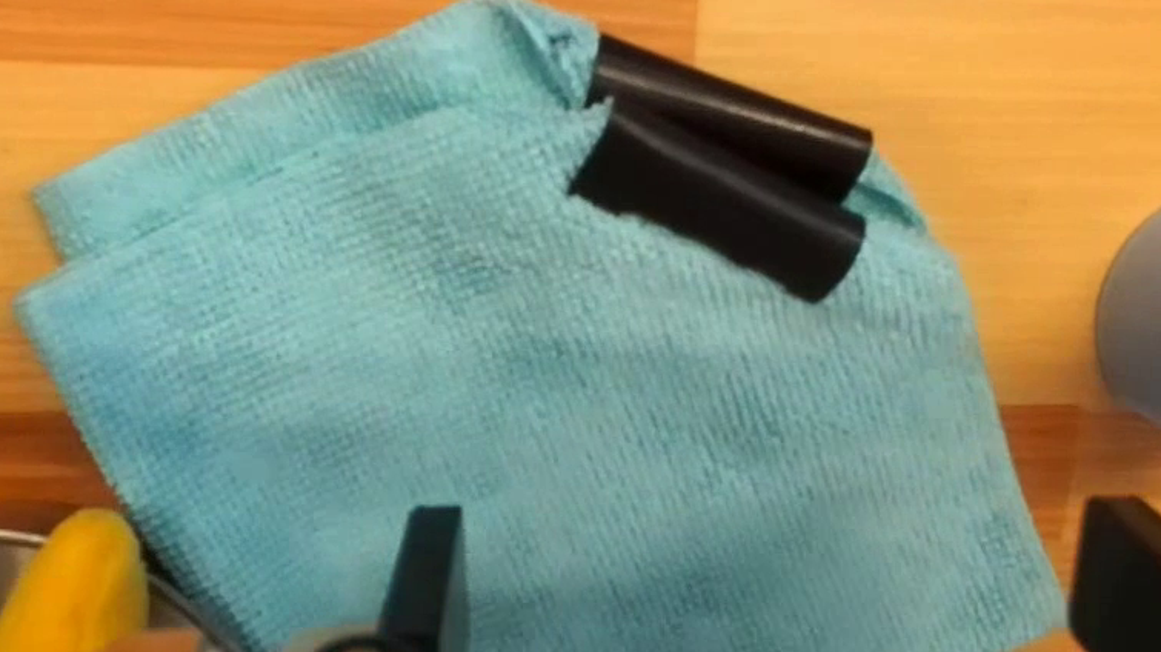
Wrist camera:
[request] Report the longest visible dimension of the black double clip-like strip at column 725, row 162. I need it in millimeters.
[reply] 53
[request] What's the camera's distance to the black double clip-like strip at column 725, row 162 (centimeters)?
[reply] 21
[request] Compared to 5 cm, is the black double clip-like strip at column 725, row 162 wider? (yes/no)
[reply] No
